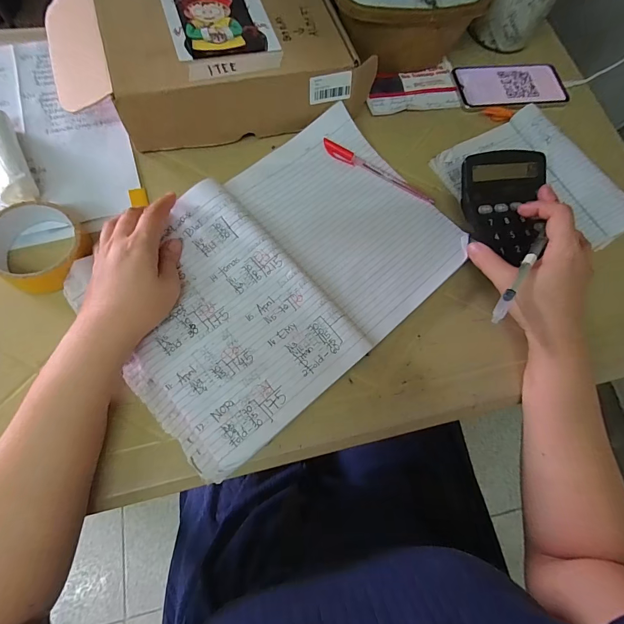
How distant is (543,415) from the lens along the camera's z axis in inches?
13.12

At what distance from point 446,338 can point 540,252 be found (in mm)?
122

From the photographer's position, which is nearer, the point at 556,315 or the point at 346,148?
the point at 556,315

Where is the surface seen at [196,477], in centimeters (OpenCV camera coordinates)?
(-10.2, 14.6, 30.8)

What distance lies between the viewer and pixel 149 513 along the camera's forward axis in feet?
2.874

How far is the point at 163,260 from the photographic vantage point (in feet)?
1.076

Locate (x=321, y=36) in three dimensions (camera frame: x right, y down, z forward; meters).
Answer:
(0.011, -0.315, 0.398)

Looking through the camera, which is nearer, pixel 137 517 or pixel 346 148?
pixel 346 148

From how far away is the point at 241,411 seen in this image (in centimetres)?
31.2

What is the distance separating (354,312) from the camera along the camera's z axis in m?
0.367

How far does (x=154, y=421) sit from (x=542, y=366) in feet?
1.197

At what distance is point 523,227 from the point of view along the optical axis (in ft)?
1.262

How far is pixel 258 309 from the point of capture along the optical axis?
0.348m

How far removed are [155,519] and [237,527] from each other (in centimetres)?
61.7

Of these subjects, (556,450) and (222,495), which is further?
(222,495)

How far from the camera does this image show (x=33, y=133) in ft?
1.300

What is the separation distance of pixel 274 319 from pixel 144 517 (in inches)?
32.37

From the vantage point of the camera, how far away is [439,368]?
1.173 ft

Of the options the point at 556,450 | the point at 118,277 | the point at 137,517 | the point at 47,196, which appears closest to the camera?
the point at 118,277

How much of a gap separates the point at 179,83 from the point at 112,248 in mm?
188

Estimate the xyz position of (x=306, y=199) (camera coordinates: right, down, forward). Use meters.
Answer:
(-0.007, -0.132, 0.408)

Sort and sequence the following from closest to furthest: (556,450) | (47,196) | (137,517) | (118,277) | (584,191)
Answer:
(118,277), (556,450), (47,196), (584,191), (137,517)

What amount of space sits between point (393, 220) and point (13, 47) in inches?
20.33
